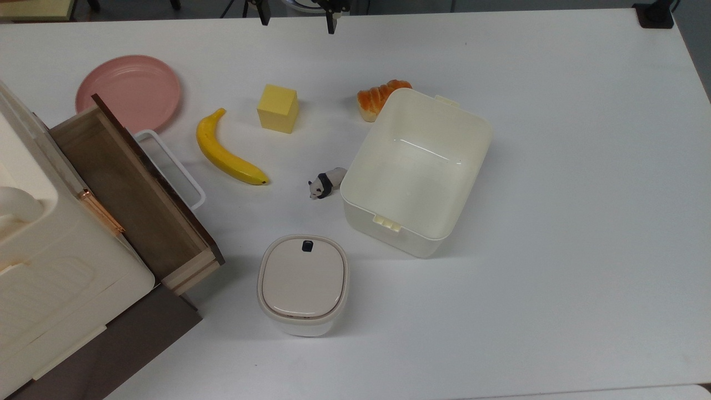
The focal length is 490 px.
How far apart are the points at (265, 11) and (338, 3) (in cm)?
11.1
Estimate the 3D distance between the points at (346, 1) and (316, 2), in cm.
3.7
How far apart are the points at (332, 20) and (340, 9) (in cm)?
3.2
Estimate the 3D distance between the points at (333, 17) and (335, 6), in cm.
2.0
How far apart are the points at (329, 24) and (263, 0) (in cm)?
9.0
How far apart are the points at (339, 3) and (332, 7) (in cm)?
1.5
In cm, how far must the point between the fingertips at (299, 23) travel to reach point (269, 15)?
4.3
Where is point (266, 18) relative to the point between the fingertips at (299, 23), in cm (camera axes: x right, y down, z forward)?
-4.3, -0.5, -0.6
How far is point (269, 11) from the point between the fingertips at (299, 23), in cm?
4.4
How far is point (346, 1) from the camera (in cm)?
60.2
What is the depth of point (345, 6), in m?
0.609
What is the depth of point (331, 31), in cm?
65.7
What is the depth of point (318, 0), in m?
0.604
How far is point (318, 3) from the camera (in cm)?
60.9
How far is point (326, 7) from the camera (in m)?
0.617
